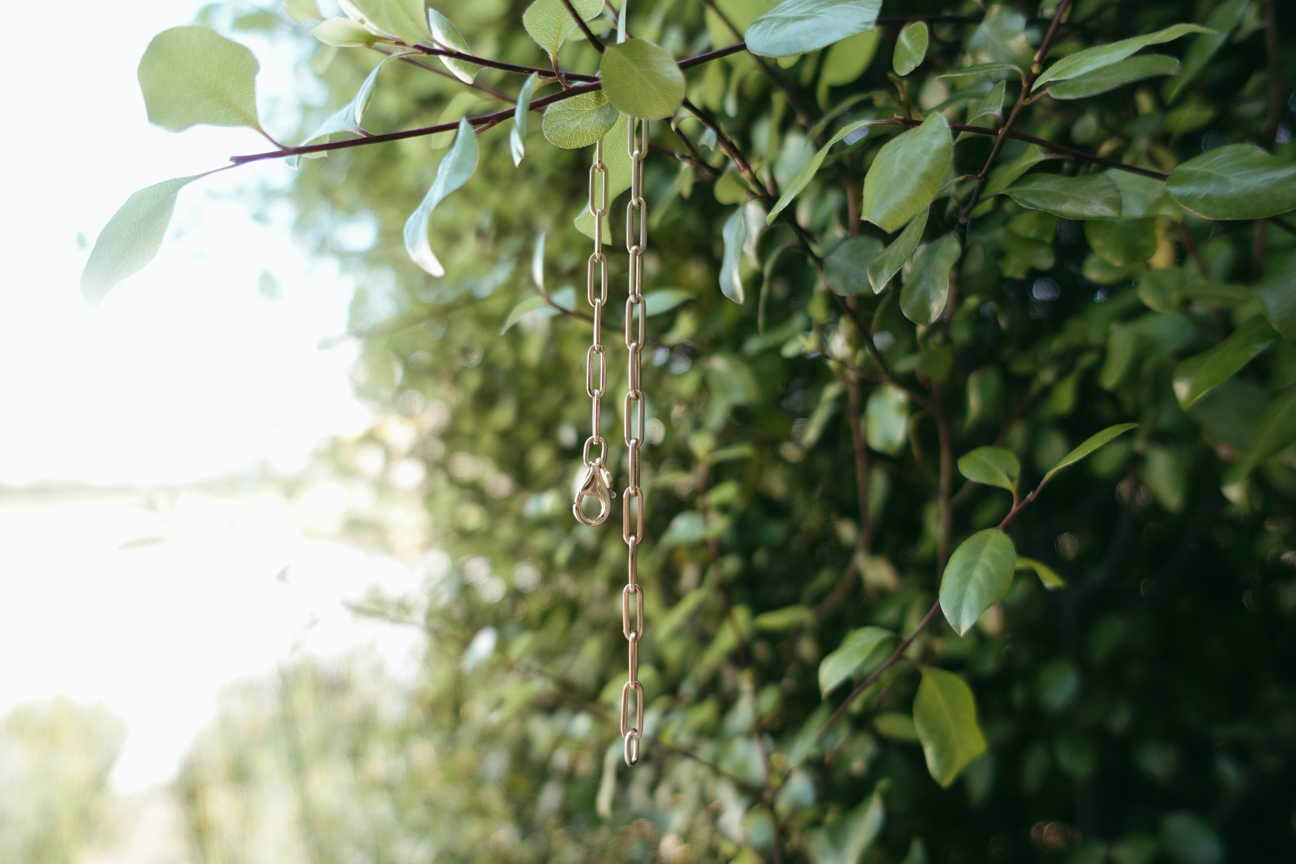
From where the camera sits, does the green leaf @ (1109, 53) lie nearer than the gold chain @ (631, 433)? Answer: yes
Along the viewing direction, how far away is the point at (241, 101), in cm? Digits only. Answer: 17.0
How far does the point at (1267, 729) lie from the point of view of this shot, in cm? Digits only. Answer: 27.7
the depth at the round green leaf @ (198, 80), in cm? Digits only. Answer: 16.7
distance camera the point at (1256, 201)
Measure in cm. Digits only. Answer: 15.9
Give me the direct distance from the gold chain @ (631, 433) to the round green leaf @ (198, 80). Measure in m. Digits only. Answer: 0.112
